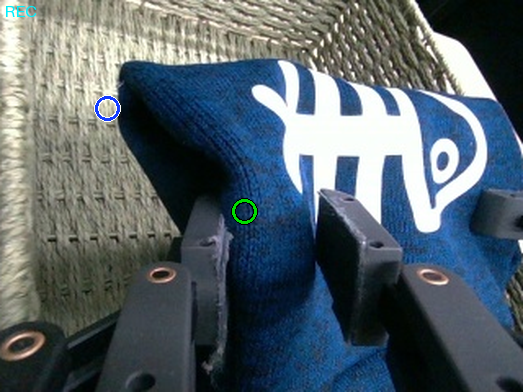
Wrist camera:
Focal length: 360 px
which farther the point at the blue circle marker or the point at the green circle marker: the point at the blue circle marker
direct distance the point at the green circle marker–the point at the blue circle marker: 0.19 meters
